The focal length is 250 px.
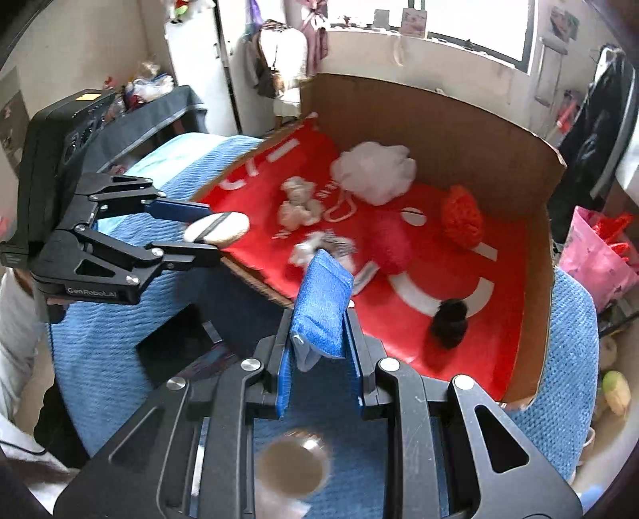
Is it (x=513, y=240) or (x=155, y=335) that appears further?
(x=513, y=240)

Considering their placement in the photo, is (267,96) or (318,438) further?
(267,96)

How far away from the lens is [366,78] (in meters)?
0.266

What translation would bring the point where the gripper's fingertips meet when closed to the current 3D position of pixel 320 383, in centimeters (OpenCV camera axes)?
(0.2, 7.6, 6.8)

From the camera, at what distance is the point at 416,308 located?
227mm

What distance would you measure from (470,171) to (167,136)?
170.1 centimetres

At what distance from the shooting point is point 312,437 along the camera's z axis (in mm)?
168

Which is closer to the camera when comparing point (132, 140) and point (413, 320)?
point (413, 320)

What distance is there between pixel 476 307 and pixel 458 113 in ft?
0.753

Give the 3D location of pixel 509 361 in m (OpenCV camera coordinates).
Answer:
(0.179, 0.098, 0.161)

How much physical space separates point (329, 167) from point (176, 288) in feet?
0.904

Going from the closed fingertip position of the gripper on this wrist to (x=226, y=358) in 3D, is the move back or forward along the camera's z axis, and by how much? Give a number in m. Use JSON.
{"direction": "forward", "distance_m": 0.050}

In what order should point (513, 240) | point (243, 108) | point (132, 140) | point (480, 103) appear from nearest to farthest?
point (513, 240) → point (132, 140) → point (480, 103) → point (243, 108)

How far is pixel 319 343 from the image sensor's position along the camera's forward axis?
0.326 feet

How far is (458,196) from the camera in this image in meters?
0.253

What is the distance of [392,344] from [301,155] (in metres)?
0.284

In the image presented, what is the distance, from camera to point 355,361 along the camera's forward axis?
8.1cm

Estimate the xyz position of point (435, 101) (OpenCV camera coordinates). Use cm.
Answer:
(14.7, -19.1, 23.7)

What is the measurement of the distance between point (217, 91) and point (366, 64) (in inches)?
46.87

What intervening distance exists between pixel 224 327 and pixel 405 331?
17.8 centimetres

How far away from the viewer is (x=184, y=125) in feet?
4.179

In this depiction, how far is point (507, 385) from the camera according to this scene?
14.5cm

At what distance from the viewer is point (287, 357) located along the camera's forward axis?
0.278ft

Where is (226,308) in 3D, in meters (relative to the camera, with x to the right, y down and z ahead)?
(-0.096, 0.056, 0.246)

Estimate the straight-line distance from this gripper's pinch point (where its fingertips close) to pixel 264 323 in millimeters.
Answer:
119

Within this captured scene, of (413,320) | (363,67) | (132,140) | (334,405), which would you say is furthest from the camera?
(363,67)

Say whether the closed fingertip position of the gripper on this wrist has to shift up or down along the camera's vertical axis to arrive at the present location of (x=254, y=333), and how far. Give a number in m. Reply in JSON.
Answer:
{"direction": "down", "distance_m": 0.039}
